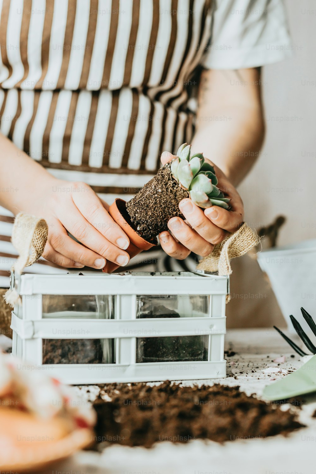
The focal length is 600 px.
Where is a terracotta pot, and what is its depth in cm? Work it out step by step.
Location: (129, 231)
Edges: (121, 199), (130, 257)
Size in the image = √((130 - 121)² + (257 - 199)²) = 59 px
Real size ≈ 5.9 cm
Distance = focal length × real size / size in the image = 600 × 5.9 / 59 = 60.0 cm
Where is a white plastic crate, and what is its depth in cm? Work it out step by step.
Location: (123, 326)
Edges: (13, 325), (225, 326)
Size in the image = √((225 - 13)² + (326 - 325)²) = 212 px
Real size ≈ 19.1 cm
Distance = focal length × real size / size in the image = 600 × 19.1 / 212 = 54.1 cm
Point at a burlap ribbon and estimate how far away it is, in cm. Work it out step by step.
Location: (26, 246)
Edges: (11, 305), (34, 216)
Size in the image = √((34 - 11)² + (305 - 216)²) = 92 px
Real size ≈ 8.1 cm
Distance = focal length × real size / size in the image = 600 × 8.1 / 92 = 52.8 cm
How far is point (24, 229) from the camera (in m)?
0.527
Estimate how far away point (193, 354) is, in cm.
55.8
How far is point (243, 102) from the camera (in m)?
0.809
